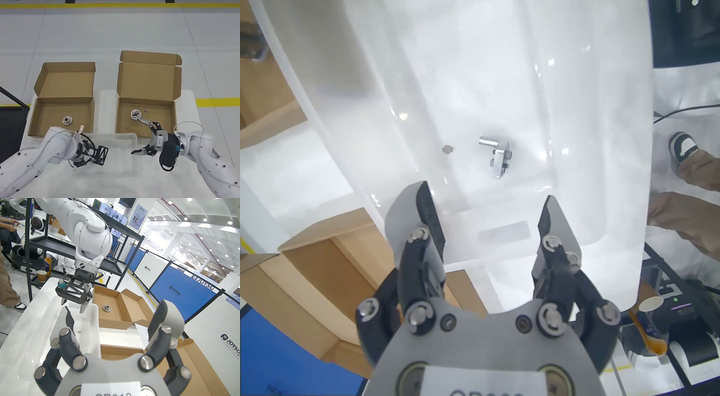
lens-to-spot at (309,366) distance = 1.195 metres
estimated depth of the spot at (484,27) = 0.161 metres
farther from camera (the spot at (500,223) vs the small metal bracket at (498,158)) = the spot at (500,223)
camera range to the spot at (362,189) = 0.151 metres
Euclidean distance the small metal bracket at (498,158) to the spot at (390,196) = 0.124 metres
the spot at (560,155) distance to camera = 0.216 metres
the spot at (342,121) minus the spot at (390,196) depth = -0.041 metres
